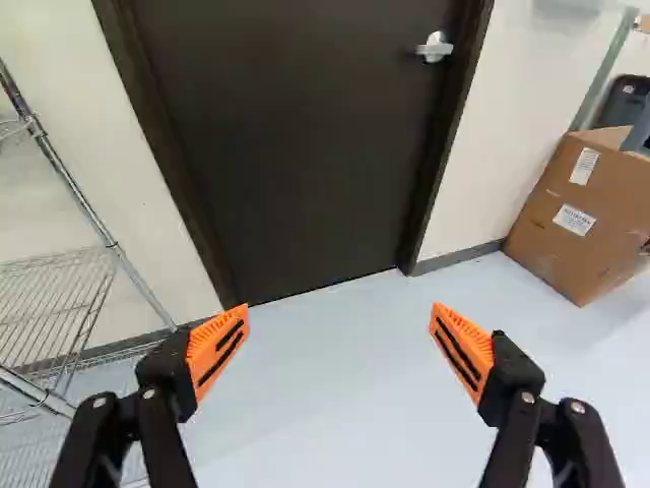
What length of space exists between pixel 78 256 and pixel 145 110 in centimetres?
52.0

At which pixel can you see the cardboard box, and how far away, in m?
[575, 219], 1.147 m

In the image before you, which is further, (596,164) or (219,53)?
(596,164)

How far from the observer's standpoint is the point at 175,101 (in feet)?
2.067

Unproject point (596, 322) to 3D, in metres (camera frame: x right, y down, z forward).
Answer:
(1.273, 0.334, 1.130)

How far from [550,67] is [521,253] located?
96.1 cm

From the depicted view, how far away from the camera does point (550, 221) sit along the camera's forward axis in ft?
4.121

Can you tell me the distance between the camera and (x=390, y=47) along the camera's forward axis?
0.723 metres

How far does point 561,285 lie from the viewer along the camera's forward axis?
1270mm

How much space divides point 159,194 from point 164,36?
40.1 cm

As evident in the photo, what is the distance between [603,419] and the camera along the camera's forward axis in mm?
820

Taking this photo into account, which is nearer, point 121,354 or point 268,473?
point 268,473

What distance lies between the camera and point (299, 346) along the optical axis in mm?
1008

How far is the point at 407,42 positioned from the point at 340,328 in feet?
3.470

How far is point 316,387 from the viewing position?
0.882m

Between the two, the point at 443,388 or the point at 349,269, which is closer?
the point at 443,388

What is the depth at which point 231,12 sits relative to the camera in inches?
22.34

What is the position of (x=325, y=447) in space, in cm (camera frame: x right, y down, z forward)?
(-2.4, 60.4, 74.6)
